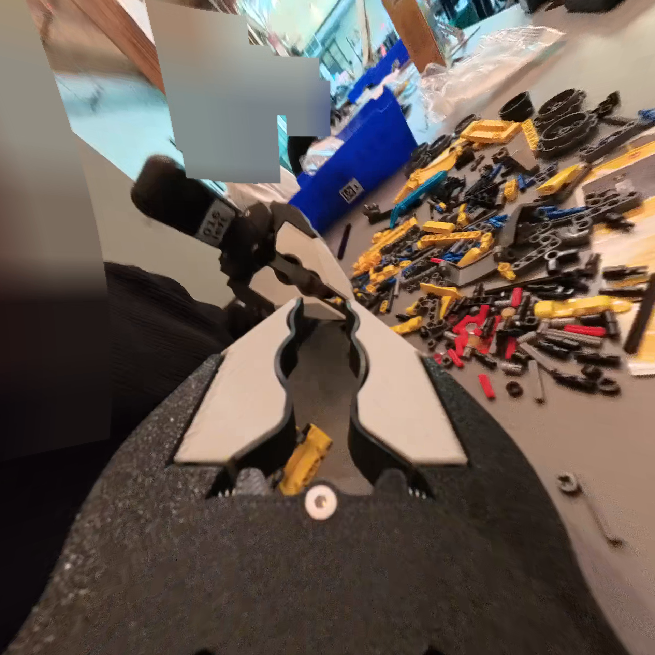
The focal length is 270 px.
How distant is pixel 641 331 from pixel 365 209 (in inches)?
15.10

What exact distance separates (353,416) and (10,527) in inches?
9.94

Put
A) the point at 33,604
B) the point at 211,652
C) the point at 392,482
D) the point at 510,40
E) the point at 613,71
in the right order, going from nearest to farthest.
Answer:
the point at 211,652 → the point at 392,482 → the point at 33,604 → the point at 613,71 → the point at 510,40

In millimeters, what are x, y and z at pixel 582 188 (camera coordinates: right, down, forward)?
(188, -103, 203)

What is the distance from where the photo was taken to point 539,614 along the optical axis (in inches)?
1.56

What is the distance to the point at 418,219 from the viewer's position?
1.154 ft

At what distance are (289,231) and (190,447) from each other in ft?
0.630

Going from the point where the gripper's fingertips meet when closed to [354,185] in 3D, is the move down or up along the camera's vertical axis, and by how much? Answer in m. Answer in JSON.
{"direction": "up", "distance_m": 0.263}

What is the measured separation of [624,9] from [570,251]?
0.374 m

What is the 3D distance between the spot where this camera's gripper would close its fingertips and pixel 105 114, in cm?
481.3

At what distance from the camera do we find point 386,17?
3.668m

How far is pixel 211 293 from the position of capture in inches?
145.47

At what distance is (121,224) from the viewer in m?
3.103

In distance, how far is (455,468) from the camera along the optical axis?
0.062 m

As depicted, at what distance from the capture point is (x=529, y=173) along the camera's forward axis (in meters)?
0.247

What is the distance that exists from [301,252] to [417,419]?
168mm

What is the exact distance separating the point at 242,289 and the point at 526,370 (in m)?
0.215

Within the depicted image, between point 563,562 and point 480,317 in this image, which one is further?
point 480,317

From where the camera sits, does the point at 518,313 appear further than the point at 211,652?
Yes

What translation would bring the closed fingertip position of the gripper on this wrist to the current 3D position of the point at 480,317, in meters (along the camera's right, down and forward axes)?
(0.107, 0.007, 0.039)

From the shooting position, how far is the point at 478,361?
180mm

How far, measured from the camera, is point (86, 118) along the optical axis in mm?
3057

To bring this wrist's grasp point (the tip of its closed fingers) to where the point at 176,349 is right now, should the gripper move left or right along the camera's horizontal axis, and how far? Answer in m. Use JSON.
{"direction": "left", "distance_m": 0.178}

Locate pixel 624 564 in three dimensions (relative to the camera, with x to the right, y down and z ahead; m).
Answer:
(0.105, 0.084, 0.097)

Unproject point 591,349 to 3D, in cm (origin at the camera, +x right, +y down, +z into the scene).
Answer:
(13.4, 1.1, 14.0)

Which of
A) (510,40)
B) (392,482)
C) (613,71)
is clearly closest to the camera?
(392,482)

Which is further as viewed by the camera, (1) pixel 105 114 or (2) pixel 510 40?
(1) pixel 105 114
